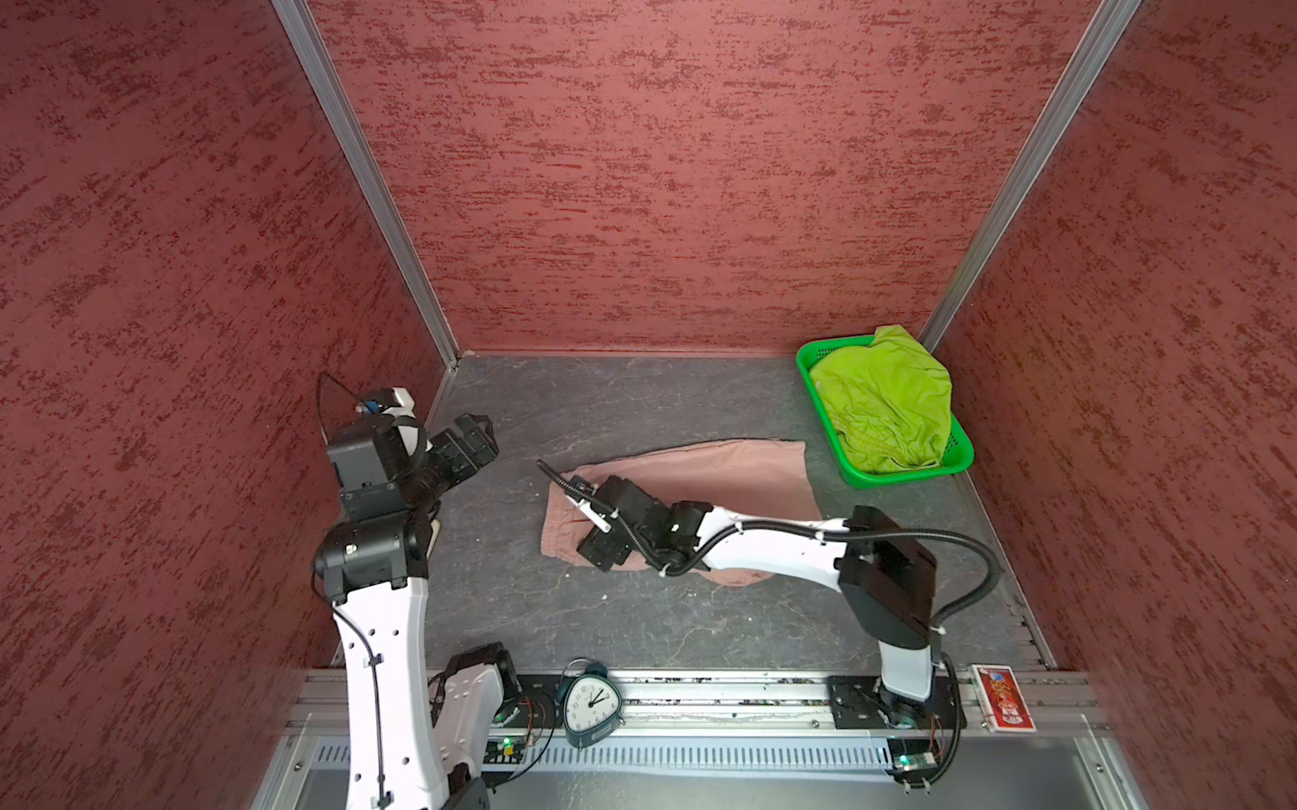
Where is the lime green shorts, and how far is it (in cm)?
(880, 399), 108.8 cm
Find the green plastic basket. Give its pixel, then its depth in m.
(810, 355), 1.130 m
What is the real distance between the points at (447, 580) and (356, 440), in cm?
51.3
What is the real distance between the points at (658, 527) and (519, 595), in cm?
37.0
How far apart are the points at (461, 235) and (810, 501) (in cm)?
89.8
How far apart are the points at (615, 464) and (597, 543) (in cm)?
22.6
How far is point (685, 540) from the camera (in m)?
0.59
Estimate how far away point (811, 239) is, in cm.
100.8
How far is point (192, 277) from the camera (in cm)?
57.8
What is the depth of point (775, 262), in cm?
105.6
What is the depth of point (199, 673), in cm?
59.3
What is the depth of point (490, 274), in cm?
108.8
